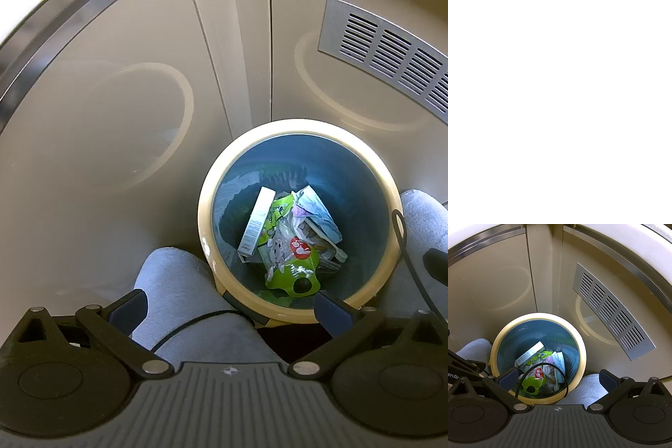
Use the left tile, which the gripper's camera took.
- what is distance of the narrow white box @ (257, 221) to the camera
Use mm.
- 493 millimeters.
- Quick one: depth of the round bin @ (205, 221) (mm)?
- 337 millimeters.
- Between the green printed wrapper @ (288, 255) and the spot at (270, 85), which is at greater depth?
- The green printed wrapper @ (288, 255).
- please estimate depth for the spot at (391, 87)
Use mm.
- 224 millimeters.
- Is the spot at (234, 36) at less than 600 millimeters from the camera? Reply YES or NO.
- YES.
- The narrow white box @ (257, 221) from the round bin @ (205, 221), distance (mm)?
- 179 millimeters.
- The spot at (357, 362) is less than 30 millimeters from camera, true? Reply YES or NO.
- NO.
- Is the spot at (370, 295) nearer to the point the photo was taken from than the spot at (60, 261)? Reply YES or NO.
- NO.
